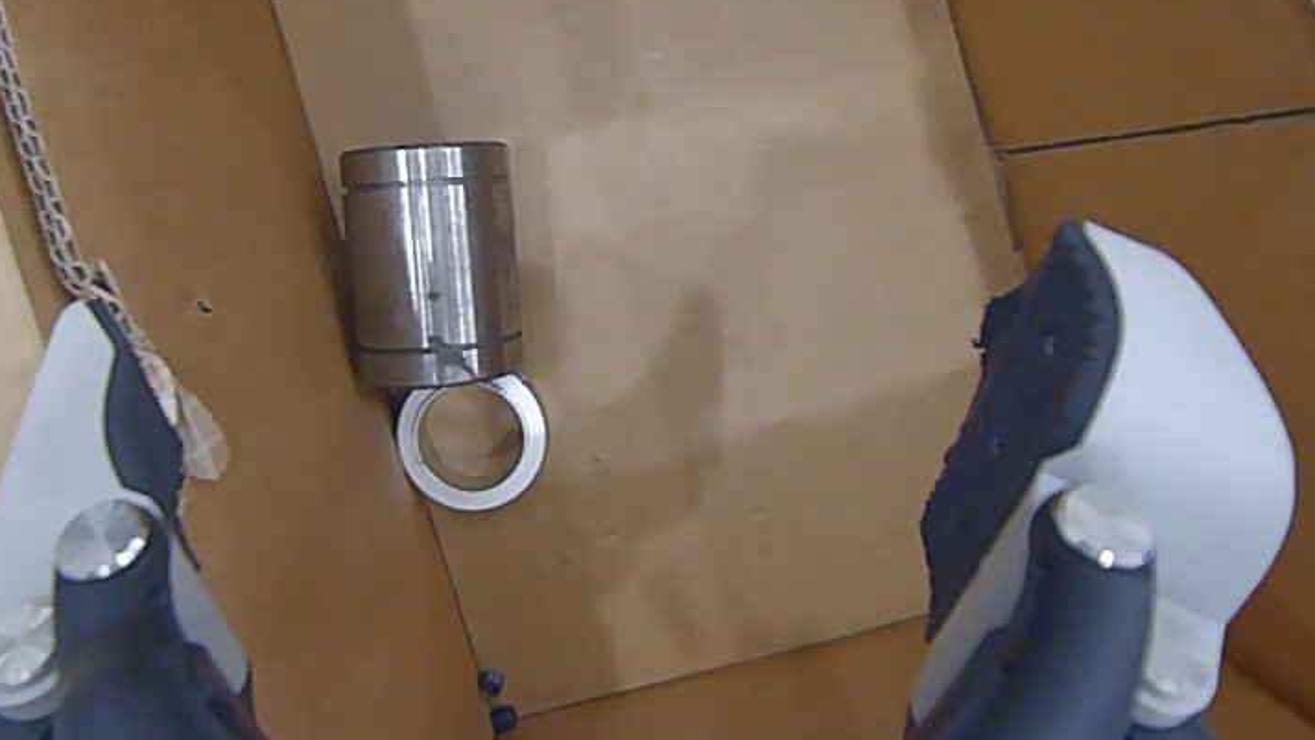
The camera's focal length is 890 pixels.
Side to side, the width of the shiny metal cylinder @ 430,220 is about 4.8 cm.
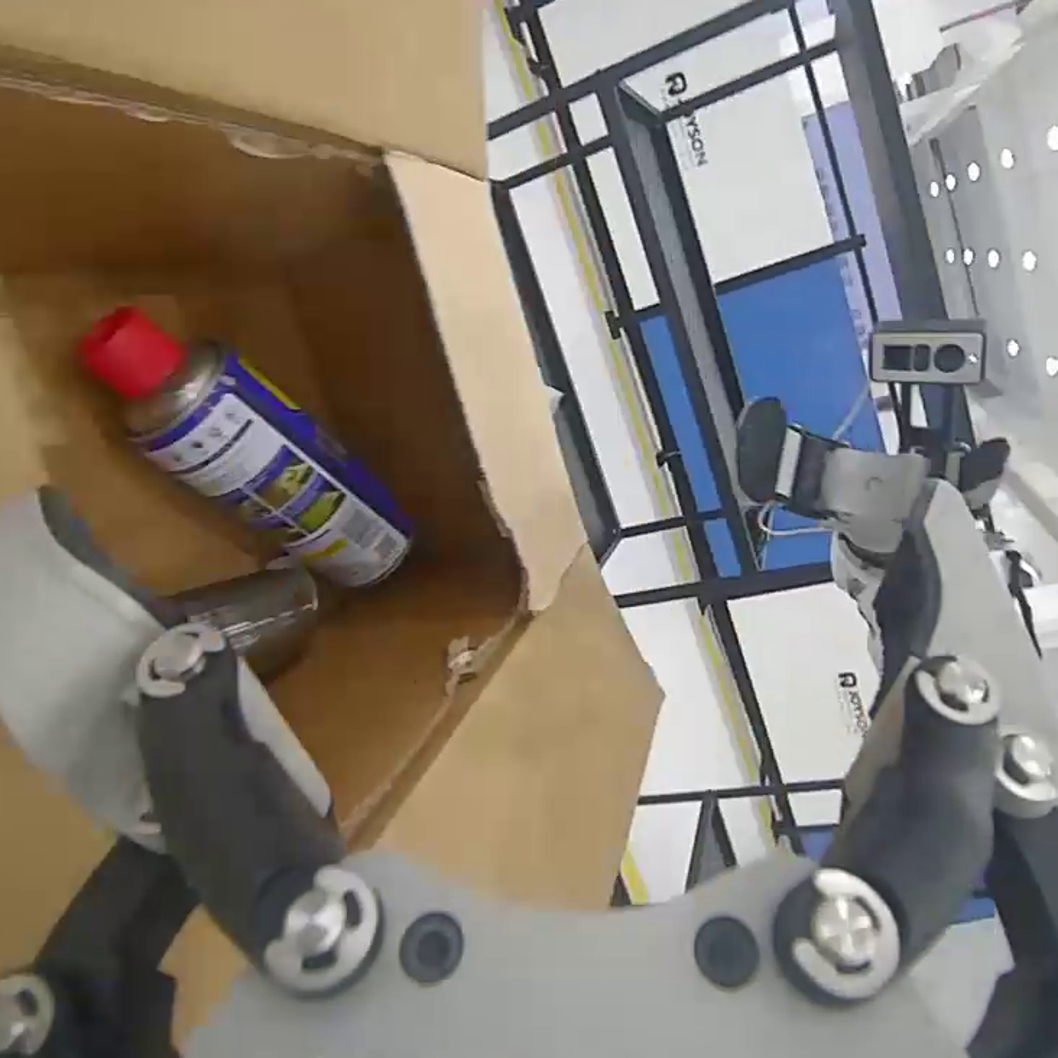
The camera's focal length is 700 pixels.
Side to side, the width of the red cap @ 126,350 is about 3.5 cm.
